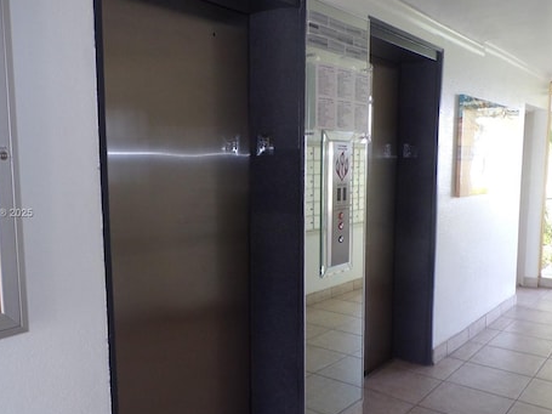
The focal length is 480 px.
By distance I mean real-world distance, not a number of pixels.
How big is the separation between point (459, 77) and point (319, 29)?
177cm

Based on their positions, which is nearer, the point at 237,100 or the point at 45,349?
the point at 45,349

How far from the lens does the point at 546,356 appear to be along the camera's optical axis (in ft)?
12.1

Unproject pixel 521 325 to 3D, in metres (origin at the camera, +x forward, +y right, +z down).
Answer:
(4.39, 2.20, 1.07)

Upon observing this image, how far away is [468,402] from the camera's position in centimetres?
293

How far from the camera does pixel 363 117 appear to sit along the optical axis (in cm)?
251

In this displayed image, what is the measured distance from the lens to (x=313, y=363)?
2301 millimetres

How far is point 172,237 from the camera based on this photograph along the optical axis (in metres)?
1.96

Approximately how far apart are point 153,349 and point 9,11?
1.30m

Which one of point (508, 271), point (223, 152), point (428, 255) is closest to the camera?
point (223, 152)

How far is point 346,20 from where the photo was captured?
2.35 meters

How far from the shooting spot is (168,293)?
196cm

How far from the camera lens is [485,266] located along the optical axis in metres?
4.23

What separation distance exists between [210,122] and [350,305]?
120 centimetres

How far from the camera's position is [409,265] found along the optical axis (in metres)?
3.40

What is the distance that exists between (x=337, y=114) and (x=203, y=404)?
1.47m

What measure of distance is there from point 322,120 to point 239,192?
497mm

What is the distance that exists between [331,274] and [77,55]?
153 centimetres

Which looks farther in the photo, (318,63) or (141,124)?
(318,63)

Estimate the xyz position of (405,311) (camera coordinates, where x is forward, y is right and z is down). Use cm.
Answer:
(346, 92, 74)

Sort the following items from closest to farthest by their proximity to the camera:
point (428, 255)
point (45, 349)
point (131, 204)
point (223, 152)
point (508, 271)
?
point (45, 349) → point (131, 204) → point (223, 152) → point (428, 255) → point (508, 271)

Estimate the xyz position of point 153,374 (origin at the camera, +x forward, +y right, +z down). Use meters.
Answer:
(1.92, -0.49, 0.67)
